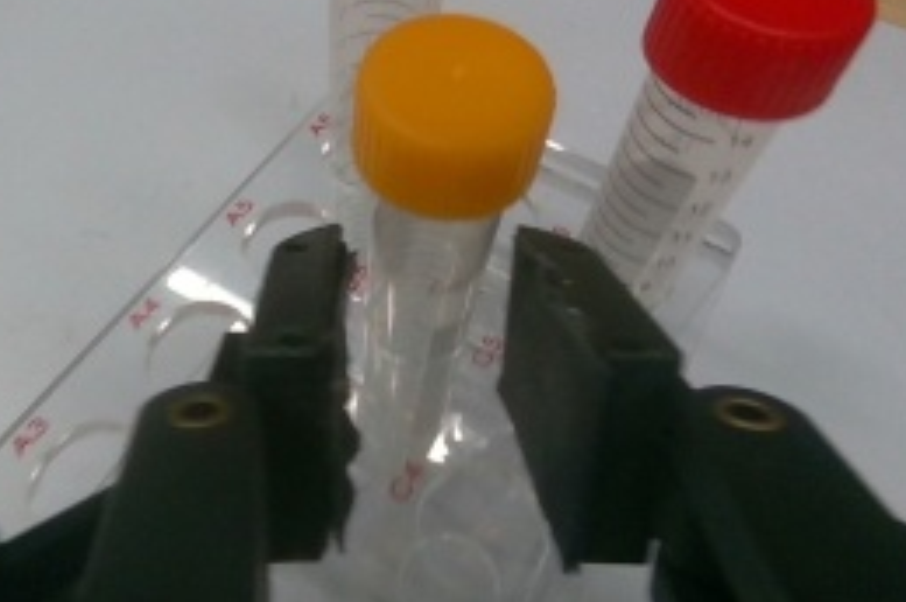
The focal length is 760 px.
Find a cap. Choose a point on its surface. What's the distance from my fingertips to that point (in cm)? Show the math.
Where the fingertips would meet: pixel (412, 309), depth ≈ 11.2 cm
Cap: pixel (453, 92), depth ≈ 6.3 cm
Forward = object depth - fingertip depth = 6.3 - 11.2 = -4.9 cm
Right of the fingertips ≈ -0.1 cm
Down from the fingertips ≈ -2.2 cm
Distance = sqrt(forward^2 + right^2 + down^2) = sqrt((-4.9)^2 + (-0.1)^2 + (-2.2)^2) = 5.4 cm
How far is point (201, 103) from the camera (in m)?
0.24
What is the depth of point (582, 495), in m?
0.08
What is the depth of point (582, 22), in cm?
26.9
